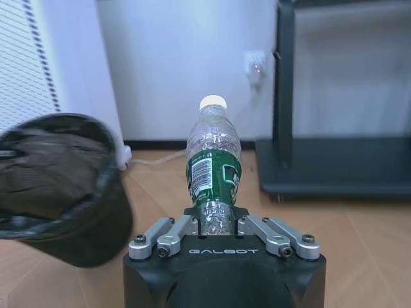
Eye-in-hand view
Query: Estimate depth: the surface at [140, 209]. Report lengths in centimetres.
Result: 82 cm
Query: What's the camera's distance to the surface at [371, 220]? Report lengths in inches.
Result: 27 in
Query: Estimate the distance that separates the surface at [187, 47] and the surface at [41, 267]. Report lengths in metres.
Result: 0.92 m
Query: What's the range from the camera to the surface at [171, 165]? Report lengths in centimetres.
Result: 111 cm
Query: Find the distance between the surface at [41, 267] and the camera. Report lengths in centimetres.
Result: 62 cm
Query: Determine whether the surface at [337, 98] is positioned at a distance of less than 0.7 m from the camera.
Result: No
